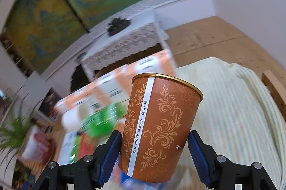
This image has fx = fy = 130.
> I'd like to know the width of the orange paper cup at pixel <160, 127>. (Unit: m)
0.053
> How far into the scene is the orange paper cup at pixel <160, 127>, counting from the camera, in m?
0.093
